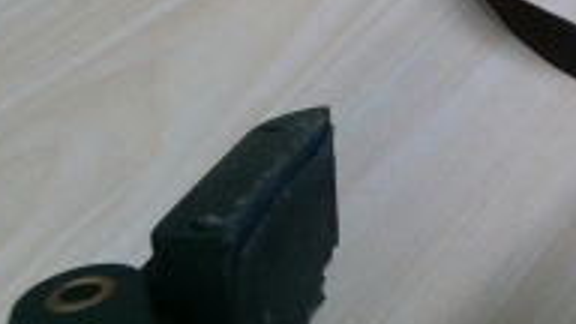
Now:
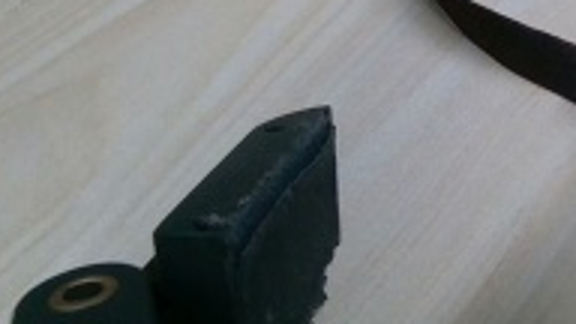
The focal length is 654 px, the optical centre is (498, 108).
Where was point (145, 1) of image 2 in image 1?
out of view
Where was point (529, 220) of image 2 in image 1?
[573, 212]
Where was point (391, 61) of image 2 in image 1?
[439, 55]
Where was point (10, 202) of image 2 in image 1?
[75, 180]
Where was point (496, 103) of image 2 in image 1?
[541, 98]
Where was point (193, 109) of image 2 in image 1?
[249, 96]
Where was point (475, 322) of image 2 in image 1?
[520, 309]
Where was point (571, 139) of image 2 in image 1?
out of view
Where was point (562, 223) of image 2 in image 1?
out of view
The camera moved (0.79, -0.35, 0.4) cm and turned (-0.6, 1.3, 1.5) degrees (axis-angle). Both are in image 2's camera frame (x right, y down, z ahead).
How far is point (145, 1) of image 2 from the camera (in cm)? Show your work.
In image 1: out of view, so can't triangulate
Depth ≈ 17.4 cm
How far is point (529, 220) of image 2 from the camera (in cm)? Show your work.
In image 1: (573, 212)
Lens distortion: small
Corrected for the turn = (573, 212) rotated by (0.6, -1.3, -1.5) degrees = (560, 203)
Disparity in x = 560 - 529 = 31 px
Pixels from centre = 560 - 498 = 62 px
Depth = (focal length × move right - pixels from centre × move ahead) / disparity = (654 × 0.79 - 62 × 0.4) / 31 = (516.66 - 24.8) / 31 = 491.86 / 31 = 15.9 cm
